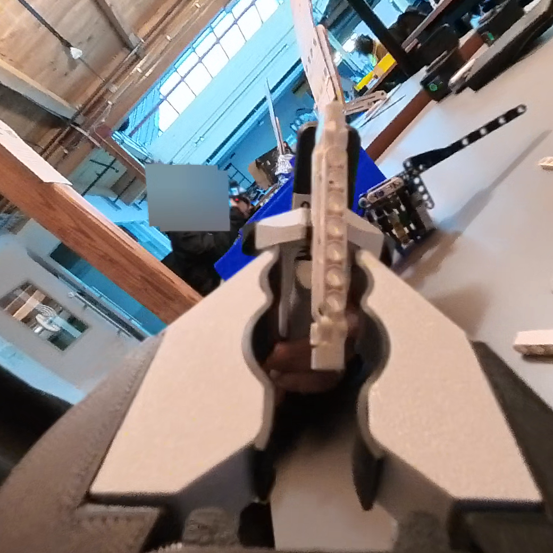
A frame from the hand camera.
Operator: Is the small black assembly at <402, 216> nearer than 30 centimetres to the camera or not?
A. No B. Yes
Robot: A. No
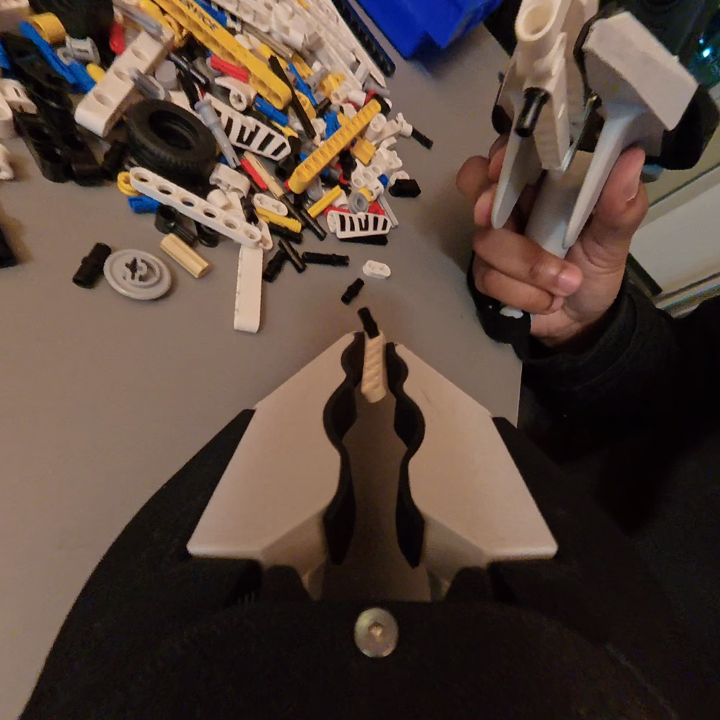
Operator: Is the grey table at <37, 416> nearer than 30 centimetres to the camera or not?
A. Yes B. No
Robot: A. Yes
